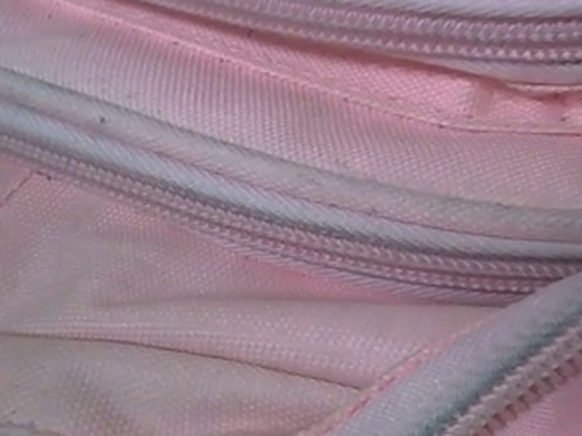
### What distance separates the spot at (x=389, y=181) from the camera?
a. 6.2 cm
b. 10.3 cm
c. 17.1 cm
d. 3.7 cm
b

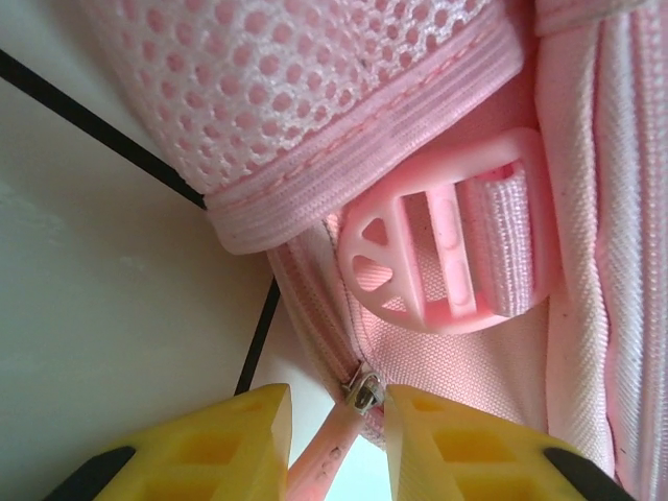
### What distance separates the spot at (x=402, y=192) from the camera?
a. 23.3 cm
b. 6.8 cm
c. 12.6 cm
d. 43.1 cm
b

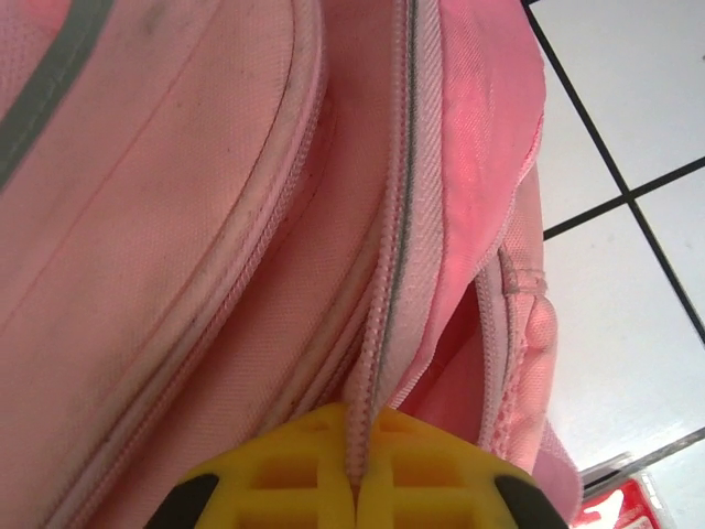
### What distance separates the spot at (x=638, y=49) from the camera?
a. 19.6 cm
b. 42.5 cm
a

